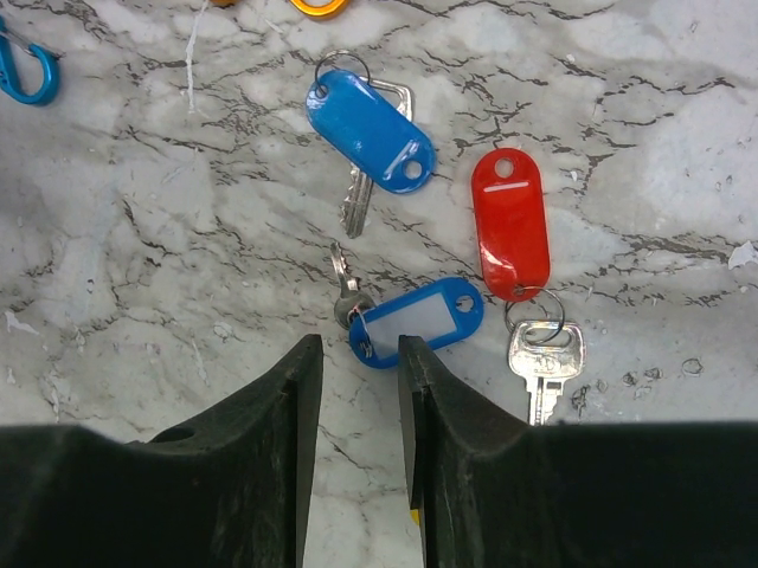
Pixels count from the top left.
**Question:** How far is it from the fingertips to the blue clip near (27, 47)? Roughly is fine.
**Answer:** Roughly 7 inches.

**Question:** How far left/right must the TCP travel to sit in line with the red-tagged key near (509, 210)? Roughly is fine.
**Answer:** Right by 2 inches.

**Question:** Advance the TCP 0.96 inches along its approach direction: would it remain short of the blue-tagged key near (348, 113)?
**Answer:** Yes.

**Question:** Is the bare silver key near (546, 367) positioned less than 5.8 inches from the arm's fingertips?
**Answer:** Yes.

**Question:** How far back from the lens is the red-tagged key near (509, 210)? Roughly is fine.
**Answer:** Roughly 6 inches.

